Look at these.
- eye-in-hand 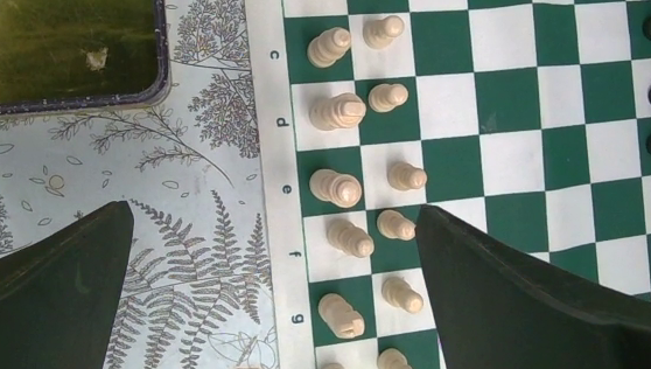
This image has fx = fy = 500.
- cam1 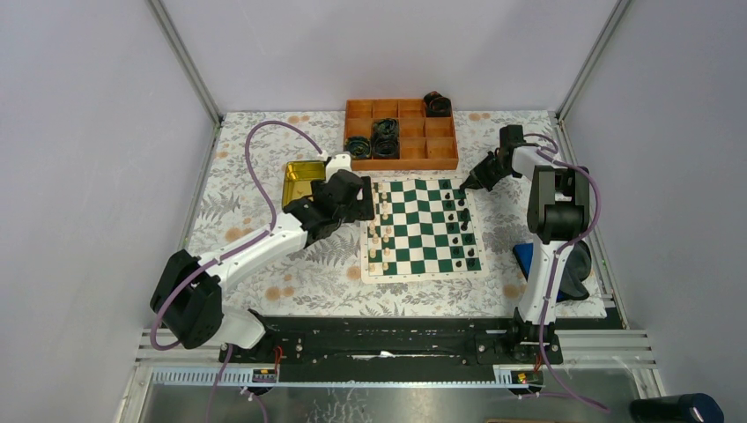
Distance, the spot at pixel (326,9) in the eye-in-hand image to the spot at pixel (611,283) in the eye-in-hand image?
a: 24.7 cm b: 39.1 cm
a
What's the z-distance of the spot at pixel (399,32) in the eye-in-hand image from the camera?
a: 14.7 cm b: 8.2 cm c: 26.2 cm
c
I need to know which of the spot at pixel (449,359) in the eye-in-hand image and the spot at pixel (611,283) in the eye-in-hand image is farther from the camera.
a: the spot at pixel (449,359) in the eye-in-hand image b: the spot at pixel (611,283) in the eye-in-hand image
b
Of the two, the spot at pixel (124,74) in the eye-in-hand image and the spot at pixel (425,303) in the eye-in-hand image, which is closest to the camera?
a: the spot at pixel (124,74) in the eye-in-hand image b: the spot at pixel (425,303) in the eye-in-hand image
a
